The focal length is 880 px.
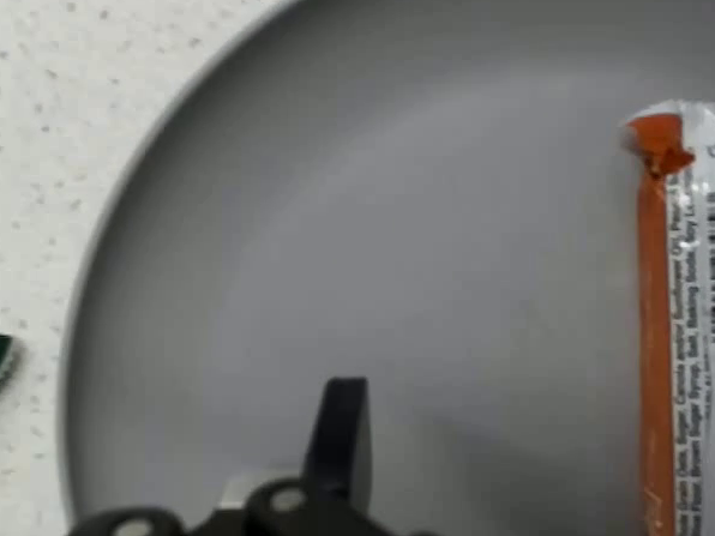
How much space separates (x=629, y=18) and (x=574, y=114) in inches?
0.96

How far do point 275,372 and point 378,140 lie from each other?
0.215 feet

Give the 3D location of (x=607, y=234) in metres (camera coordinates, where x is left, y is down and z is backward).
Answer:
(-0.060, -0.008, -0.207)

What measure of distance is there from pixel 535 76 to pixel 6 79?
135 mm

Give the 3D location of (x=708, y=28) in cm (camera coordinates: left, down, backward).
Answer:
(-7.9, -5.4, -19.2)

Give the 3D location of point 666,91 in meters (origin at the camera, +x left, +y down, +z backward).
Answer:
(-0.072, -0.041, -0.199)

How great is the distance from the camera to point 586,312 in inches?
8.29

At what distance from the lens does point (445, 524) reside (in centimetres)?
22.6

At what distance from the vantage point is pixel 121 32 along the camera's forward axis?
22.8cm

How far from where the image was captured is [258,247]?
0.225 m

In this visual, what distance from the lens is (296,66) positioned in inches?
8.24

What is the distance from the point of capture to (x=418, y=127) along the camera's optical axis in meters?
0.212

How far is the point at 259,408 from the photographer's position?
0.232 metres

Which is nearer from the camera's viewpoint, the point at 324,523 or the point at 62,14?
the point at 324,523

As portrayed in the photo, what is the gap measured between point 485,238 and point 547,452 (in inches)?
2.25

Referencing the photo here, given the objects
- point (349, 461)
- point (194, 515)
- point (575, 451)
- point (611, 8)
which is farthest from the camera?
point (194, 515)

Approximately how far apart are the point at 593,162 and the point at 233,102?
0.283 ft

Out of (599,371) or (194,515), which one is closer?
(599,371)

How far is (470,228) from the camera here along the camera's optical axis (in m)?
0.213

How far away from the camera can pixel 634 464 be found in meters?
0.213

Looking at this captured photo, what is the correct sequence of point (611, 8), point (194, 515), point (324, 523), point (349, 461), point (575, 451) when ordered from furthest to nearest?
point (194, 515), point (575, 451), point (611, 8), point (349, 461), point (324, 523)

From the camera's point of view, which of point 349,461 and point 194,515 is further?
point 194,515

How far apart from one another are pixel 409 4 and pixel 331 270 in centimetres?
6.7
